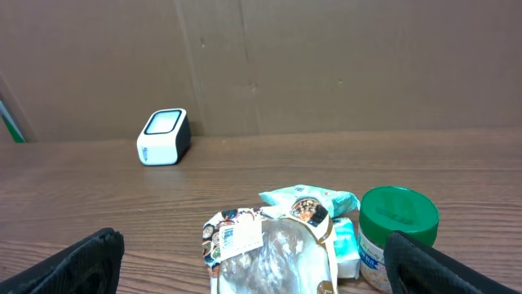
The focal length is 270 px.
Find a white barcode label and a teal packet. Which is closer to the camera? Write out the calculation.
White barcode label: pixel (240, 235), depth: about 27.8 cm
Teal packet: pixel (339, 201), depth: about 31.3 cm
Compare the depths: 27.8 < 31.3
Answer: white barcode label
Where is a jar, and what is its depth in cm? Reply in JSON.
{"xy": [397, 209], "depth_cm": 24.2}
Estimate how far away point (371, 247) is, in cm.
24.4
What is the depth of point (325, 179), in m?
0.447
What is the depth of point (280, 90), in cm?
60.1
